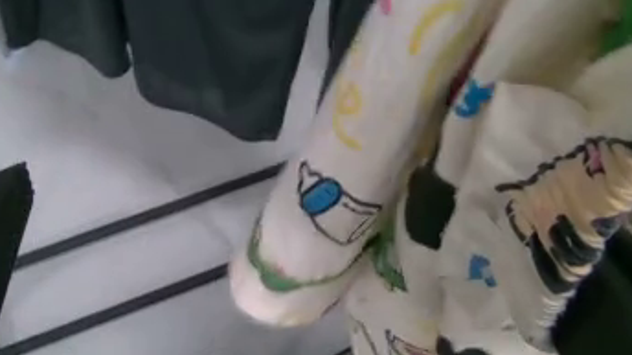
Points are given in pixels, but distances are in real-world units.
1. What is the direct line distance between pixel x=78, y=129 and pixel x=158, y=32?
About 0.55 m.
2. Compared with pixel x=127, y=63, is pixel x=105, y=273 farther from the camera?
Yes
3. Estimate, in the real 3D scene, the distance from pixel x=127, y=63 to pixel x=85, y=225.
It comes to 0.39 m.
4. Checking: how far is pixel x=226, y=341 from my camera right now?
Depth: 0.85 m.
